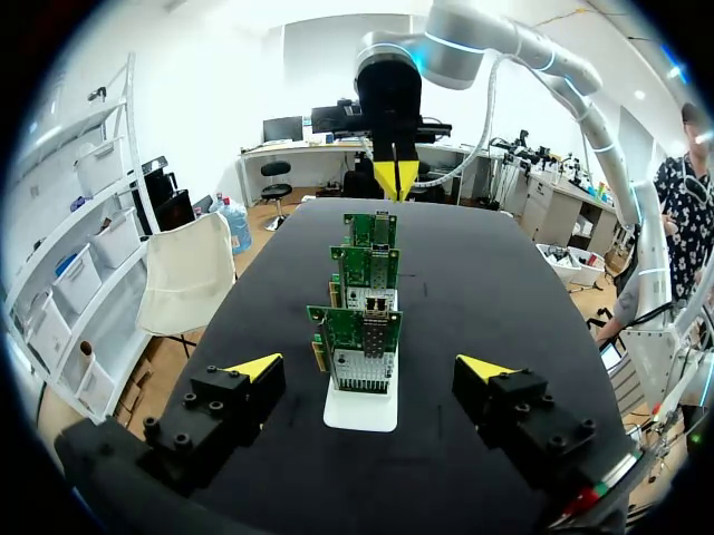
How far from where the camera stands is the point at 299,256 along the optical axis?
1.543 ft

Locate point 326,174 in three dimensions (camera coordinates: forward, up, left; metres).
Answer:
(2.859, 1.291, 0.546)

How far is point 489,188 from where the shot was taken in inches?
94.56

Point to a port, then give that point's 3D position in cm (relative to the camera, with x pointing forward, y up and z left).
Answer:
[379,302], at (14.4, -1.8, -0.7)

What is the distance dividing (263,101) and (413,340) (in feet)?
11.440

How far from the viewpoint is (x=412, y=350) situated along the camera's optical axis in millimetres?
299

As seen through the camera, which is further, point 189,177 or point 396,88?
point 189,177

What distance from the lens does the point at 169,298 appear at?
84.6cm

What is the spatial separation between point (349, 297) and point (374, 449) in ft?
0.555

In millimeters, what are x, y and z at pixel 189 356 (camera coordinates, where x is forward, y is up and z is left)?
(974, -468, 1004)

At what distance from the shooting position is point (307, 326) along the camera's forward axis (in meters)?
0.330

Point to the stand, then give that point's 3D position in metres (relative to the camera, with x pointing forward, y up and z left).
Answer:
(359, 414), at (0.225, -0.156, 0.009)

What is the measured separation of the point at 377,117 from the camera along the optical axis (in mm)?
226

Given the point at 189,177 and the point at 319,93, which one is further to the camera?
the point at 319,93

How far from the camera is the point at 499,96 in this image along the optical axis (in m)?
1.944

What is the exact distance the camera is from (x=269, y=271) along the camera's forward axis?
43.1 centimetres

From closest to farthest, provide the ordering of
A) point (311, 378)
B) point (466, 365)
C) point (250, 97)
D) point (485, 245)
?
point (466, 365), point (311, 378), point (485, 245), point (250, 97)

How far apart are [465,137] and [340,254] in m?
3.006

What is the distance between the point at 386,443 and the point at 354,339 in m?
0.136
